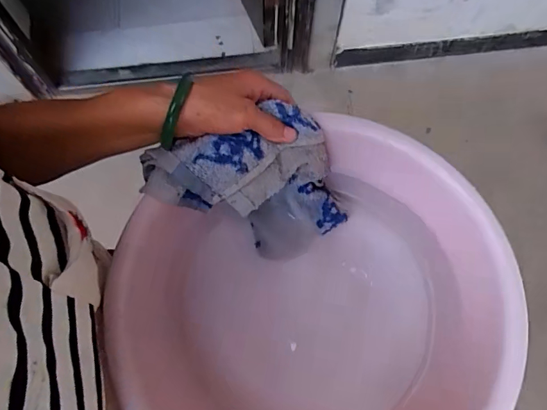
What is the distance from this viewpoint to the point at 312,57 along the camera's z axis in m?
1.603

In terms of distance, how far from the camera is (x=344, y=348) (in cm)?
49.6

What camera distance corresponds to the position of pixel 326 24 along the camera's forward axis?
140.8 centimetres

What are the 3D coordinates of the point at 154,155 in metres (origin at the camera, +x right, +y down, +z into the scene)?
(-0.116, -0.048, 0.415)

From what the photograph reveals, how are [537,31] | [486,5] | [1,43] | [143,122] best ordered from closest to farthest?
[143,122] < [1,43] < [486,5] < [537,31]

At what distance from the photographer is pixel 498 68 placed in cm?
166.0

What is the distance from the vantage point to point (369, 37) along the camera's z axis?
5.018ft

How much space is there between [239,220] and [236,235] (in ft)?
0.066

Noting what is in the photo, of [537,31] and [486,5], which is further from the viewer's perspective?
[537,31]

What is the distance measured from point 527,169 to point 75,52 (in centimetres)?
193.8

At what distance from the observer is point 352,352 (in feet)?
1.615

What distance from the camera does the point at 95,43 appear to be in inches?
74.38

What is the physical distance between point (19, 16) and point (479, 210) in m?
1.775

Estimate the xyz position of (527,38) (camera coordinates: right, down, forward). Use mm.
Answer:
(989, -648, 1651)

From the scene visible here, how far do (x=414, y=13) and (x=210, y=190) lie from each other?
132.6 centimetres

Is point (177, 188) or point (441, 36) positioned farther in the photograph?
point (441, 36)

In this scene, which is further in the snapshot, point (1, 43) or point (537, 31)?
point (537, 31)

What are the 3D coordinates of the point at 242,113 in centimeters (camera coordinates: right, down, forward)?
(-2.8, -8.2, 37.9)

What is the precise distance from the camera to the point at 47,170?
43.4cm

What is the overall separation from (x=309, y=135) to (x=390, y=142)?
91 mm

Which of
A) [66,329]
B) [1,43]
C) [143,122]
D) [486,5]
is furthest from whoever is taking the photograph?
[486,5]

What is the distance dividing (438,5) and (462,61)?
0.342 m

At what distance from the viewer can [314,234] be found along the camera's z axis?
0.494 m
